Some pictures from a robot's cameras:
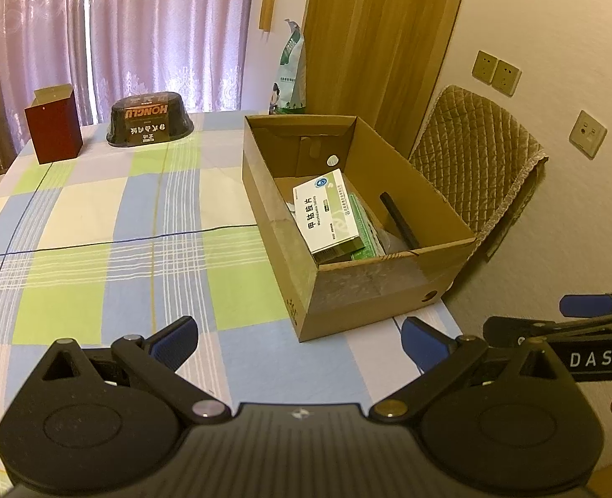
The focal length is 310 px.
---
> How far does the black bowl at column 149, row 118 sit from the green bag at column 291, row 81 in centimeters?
Roughly 31.8cm in a straight line.
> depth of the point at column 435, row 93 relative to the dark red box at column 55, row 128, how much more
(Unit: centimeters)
Just about 45.3cm.
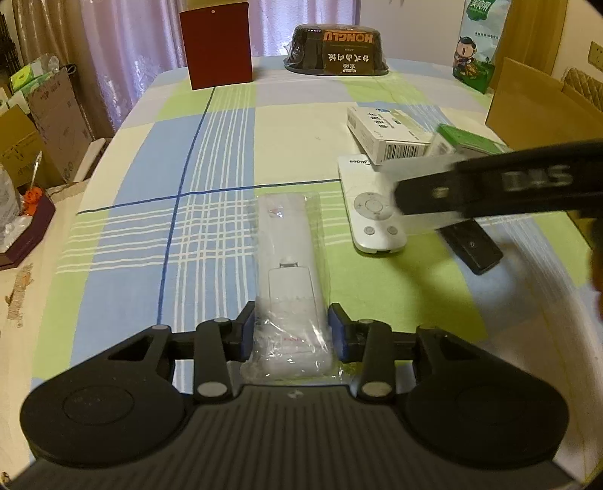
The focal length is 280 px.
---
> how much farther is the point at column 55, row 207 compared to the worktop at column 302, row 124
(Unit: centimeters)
My estimate is 31.1cm.
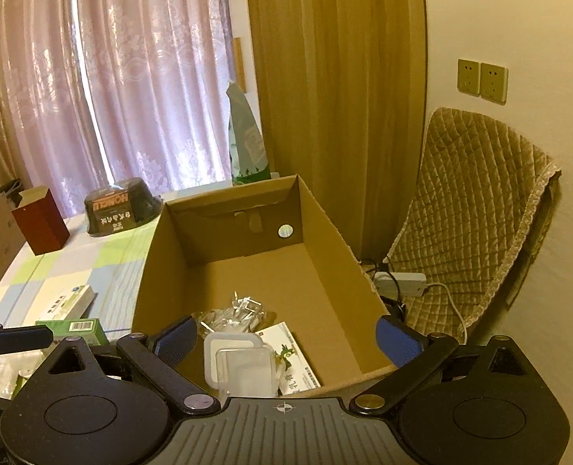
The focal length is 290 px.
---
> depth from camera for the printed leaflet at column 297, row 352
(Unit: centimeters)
That's 30.1cm.
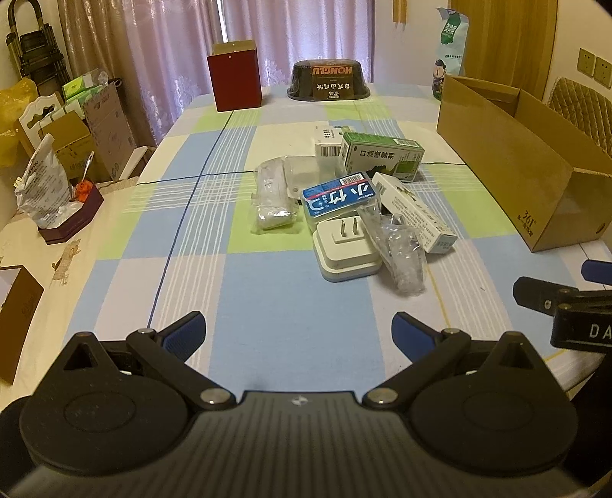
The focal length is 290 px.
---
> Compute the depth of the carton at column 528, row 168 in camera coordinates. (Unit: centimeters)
Depth: 26.5cm.
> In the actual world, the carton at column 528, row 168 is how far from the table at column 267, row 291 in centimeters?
approx 34.9cm
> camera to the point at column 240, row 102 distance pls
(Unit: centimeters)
I'd say 60.3cm.
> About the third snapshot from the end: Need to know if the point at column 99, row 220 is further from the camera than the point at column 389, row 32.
no
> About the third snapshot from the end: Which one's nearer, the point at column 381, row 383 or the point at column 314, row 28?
I'd say the point at column 381, row 383.
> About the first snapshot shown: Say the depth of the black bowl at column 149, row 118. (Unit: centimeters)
Its depth is about 57.2cm.
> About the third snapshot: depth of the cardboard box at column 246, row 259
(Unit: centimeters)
I'd say 48.7cm.
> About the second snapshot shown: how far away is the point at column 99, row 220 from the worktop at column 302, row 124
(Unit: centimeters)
I get 25.1cm.
